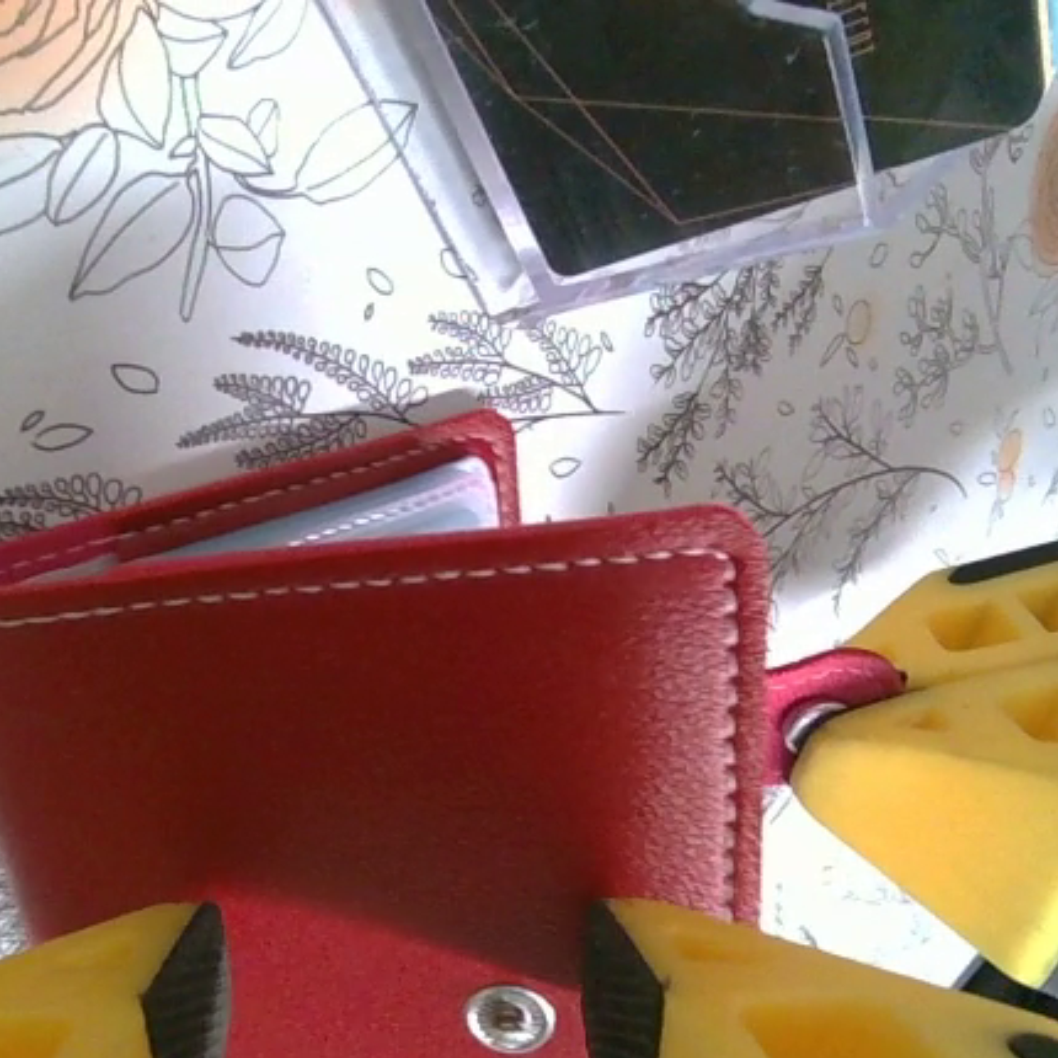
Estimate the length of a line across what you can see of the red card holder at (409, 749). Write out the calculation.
True size ≈ 7.5 cm
Opposite edges: (32, 933), (763, 731)
Apparent size = √((763 - 32)² + (933 - 731)²) = 758 px
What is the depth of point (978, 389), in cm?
23.2
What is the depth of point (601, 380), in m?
0.15
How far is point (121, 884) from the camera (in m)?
0.09
